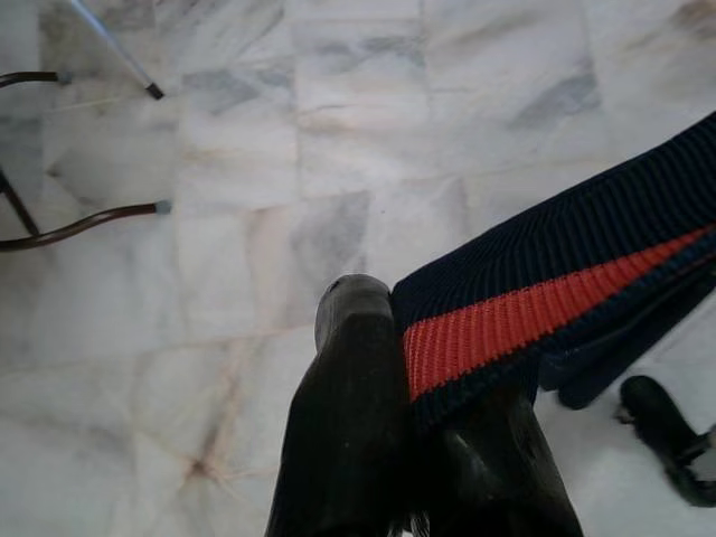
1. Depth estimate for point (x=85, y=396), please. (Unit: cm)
82 cm
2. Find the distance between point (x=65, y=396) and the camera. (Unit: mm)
825 mm
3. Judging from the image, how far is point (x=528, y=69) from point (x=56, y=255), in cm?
99 cm
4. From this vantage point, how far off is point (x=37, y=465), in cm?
81 cm
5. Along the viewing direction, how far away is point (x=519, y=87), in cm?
85 cm
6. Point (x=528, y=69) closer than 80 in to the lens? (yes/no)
Yes
